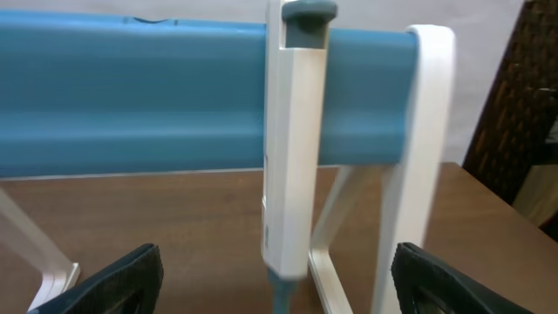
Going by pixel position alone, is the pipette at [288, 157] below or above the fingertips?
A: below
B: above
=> B
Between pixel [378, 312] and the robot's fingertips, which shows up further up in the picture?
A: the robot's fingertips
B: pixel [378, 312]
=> A
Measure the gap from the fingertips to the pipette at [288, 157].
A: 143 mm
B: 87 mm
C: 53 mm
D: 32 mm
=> C
